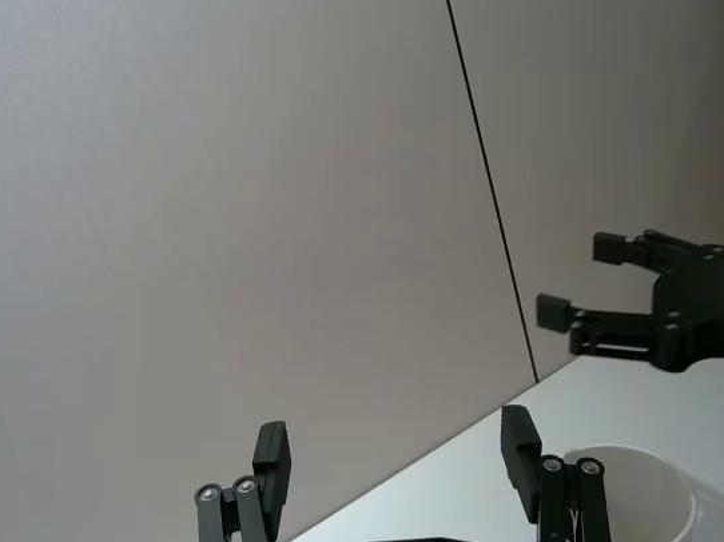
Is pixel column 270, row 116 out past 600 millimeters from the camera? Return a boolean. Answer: False
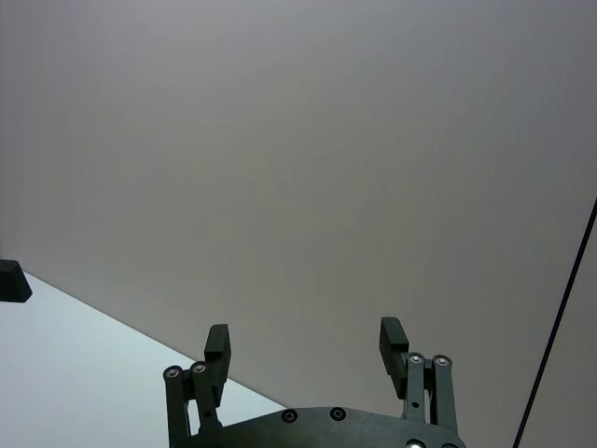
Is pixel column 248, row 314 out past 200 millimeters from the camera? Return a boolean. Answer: True
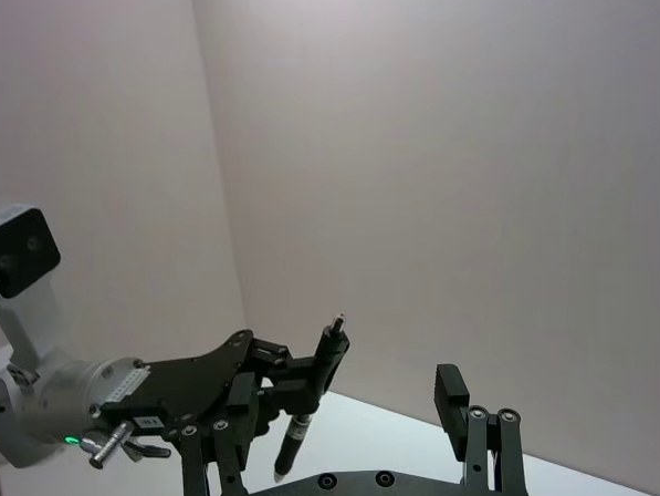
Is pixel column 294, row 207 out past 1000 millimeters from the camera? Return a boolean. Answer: False
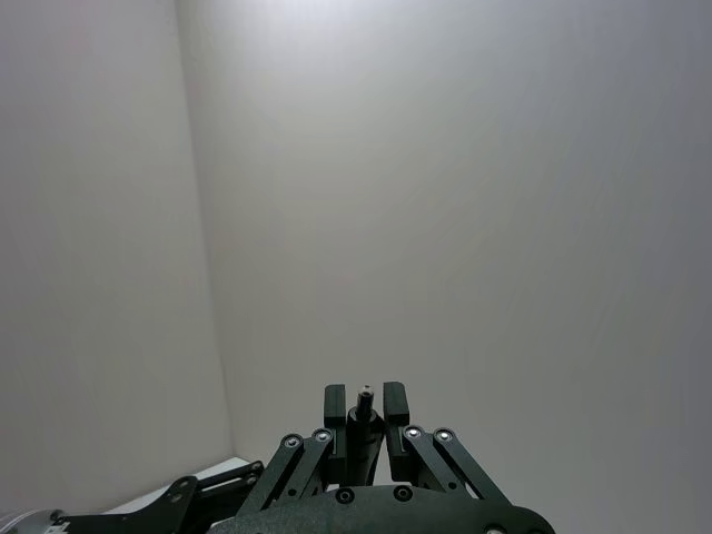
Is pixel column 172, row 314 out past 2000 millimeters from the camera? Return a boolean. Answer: False
